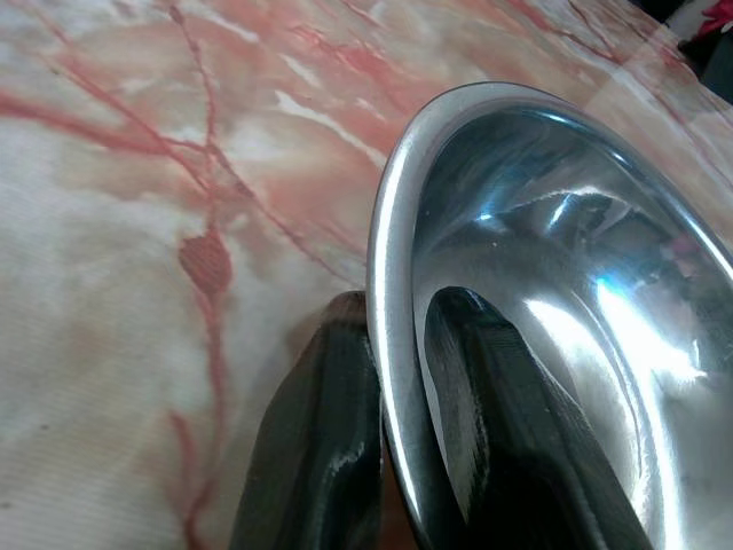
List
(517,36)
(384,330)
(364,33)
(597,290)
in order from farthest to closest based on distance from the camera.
(517,36) > (364,33) > (597,290) > (384,330)

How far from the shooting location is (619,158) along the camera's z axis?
157 millimetres

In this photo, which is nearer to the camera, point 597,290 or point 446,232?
point 446,232

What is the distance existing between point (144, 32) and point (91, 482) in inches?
6.59

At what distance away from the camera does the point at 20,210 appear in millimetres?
121

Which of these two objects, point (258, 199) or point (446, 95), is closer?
point (446, 95)

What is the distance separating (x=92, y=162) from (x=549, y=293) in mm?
159

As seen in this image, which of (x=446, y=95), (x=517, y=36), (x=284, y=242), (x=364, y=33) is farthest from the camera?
(x=517, y=36)

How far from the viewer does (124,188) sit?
13.9 cm

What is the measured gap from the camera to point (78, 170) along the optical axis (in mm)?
136

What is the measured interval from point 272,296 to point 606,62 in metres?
0.46

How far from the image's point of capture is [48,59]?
0.15m

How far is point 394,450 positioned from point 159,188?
0.384 ft

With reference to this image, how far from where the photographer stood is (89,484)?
0.10 metres

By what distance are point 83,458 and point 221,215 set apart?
0.256ft

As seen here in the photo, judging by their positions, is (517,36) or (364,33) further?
(517,36)

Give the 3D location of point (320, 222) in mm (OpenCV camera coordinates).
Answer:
(-18, -19, 164)

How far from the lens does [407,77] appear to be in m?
0.25

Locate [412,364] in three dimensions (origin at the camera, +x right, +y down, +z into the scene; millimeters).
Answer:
(7, 14, 73)

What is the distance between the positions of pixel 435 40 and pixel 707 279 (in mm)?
217

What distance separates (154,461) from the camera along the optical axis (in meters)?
0.10

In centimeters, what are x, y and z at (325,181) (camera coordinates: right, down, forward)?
(-1.7, -3.6, 17.8)

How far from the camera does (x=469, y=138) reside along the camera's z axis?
0.12 m
